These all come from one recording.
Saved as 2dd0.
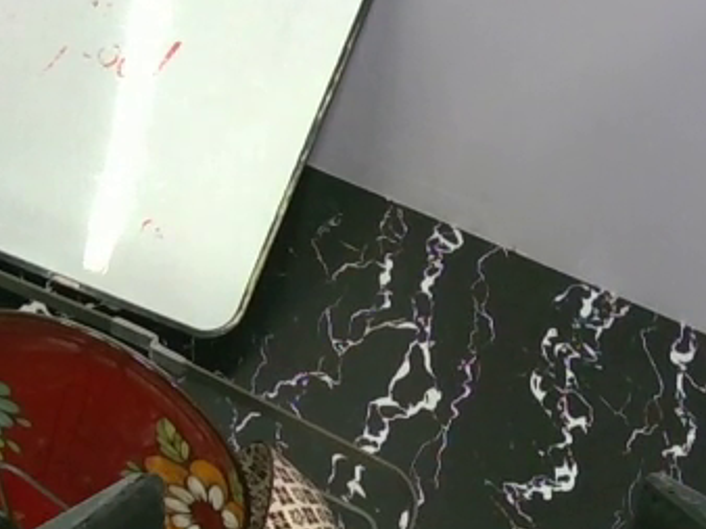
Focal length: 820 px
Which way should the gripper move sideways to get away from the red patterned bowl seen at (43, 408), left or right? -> right
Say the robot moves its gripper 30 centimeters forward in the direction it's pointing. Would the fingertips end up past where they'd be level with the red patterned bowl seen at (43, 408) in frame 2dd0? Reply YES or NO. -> YES
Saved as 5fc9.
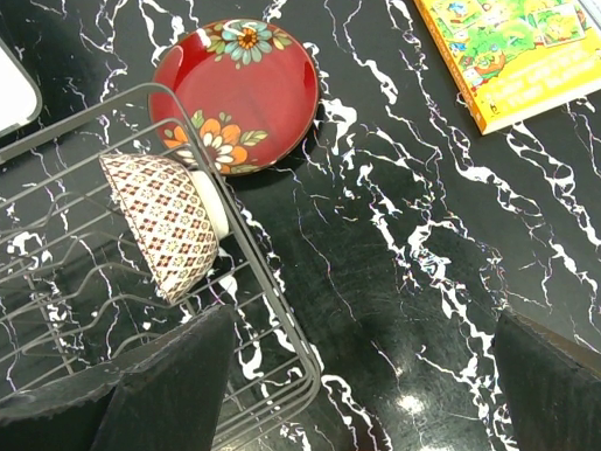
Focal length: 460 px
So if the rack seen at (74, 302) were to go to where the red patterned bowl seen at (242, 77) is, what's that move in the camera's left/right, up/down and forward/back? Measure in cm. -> right: 14.2, then up: 21.1, then forward: 3.1
